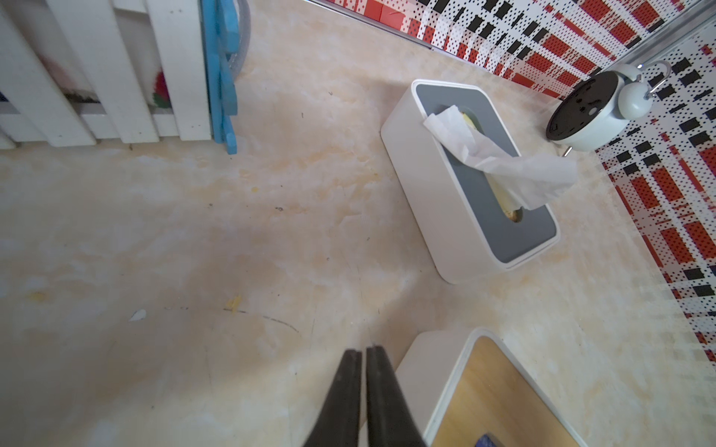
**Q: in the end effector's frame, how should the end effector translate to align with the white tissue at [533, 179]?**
12.7 centimeters to the right; 3.0 centimeters up

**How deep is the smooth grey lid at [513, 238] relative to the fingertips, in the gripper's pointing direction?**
around 12.4 centimeters

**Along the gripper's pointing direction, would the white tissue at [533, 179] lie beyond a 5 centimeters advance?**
yes

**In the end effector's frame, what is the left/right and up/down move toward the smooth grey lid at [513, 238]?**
13.0 centimeters to the right; 2.2 centimeters down

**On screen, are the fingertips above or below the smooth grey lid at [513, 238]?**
below

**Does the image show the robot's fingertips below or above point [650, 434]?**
above

